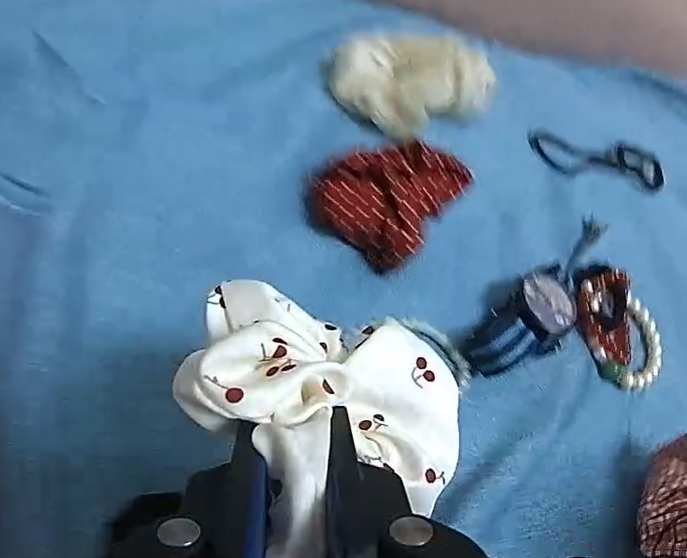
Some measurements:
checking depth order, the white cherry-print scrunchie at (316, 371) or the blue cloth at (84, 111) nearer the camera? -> The white cherry-print scrunchie.
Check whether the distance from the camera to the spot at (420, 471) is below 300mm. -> Yes.
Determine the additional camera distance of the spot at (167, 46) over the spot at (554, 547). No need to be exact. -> 128mm.
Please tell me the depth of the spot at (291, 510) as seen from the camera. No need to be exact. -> 105mm.
